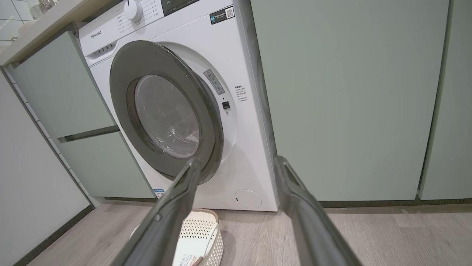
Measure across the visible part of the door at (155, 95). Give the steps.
Physical span ≈ 51.0 cm
Edges: (123, 46), (210, 177)
Apparent span = √((210 − 123)² + (177 − 46)²) = 157 px
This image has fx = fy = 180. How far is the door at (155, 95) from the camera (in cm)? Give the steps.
Depth = focal length × physical span ÷ apparent span = 180 × 51.0 ÷ 157 = 58.5 cm
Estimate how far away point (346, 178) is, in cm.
58.3
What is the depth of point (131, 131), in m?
0.709
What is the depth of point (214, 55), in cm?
51.4
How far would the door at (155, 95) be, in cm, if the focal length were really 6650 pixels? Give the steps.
Depth = focal length × physical span ÷ apparent span = 6650 × 51.0 ÷ 157 = 2160.2 cm
